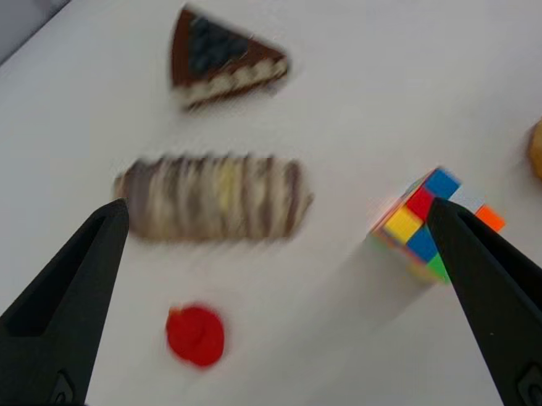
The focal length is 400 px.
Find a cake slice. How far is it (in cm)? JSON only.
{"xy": [224, 63], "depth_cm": 29.6}
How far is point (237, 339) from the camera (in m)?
0.320
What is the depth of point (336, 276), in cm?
31.4
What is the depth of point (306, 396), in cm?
30.9
